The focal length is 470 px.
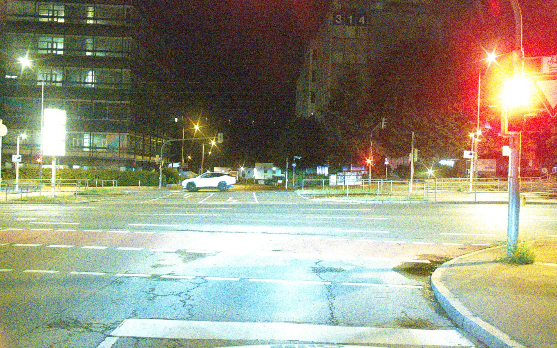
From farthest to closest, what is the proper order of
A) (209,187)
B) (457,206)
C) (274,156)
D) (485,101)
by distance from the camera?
1. (274,156)
2. (485,101)
3. (209,187)
4. (457,206)

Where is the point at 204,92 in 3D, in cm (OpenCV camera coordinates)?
(-522, -497, 3110)

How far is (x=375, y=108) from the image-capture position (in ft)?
184

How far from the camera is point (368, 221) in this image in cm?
1574

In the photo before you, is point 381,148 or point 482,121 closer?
point 482,121

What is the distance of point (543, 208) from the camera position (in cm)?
2054

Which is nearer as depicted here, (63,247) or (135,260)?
(135,260)

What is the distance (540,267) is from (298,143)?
165 feet

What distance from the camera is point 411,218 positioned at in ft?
55.6

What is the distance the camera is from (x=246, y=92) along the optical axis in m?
31.4

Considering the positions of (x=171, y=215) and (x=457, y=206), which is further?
(x=457, y=206)

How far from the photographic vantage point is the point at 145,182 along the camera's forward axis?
5580 centimetres

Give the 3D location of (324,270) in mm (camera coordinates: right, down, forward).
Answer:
(687, 1580, 7846)

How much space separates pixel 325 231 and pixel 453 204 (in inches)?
460

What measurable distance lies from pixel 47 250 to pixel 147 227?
4.01 m

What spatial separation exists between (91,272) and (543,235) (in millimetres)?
11688

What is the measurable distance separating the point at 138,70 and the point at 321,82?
26.9 m

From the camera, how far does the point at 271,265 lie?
8.01m

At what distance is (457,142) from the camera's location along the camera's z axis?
50.3m

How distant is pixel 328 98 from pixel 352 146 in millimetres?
14095

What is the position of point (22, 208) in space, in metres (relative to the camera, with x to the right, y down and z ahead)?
(-11.79, 1.59, 21.21)

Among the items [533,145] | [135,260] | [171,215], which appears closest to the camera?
[135,260]

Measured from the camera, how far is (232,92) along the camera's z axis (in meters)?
31.0
